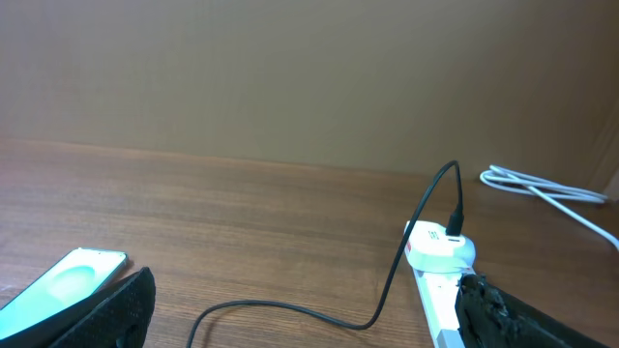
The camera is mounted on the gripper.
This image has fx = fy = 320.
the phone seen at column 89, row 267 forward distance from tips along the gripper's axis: 0.191 metres.
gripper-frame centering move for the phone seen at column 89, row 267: Left: 0.237 metres; down: 0.162 metres.
